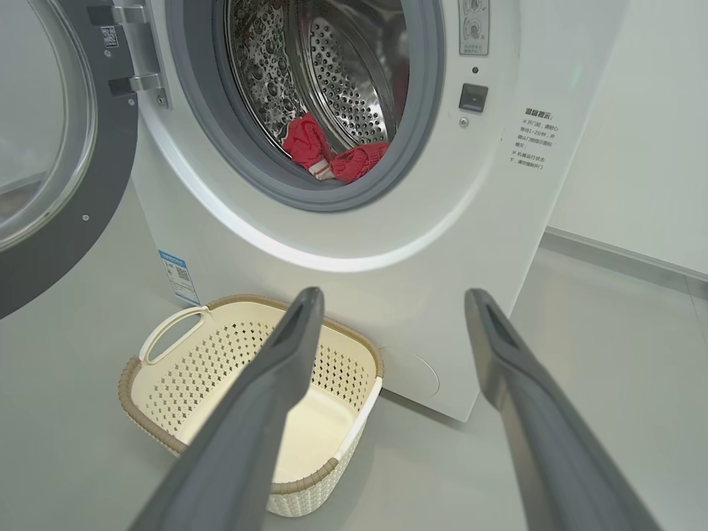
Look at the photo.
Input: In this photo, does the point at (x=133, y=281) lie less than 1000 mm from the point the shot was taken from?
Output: yes
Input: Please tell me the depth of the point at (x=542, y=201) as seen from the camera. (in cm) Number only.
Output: 29.3
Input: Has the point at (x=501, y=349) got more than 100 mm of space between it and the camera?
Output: no
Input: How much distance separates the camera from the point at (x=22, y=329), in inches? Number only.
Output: 24.9
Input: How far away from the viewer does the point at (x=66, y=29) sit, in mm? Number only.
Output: 346
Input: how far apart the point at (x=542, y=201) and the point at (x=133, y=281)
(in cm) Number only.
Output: 74.4
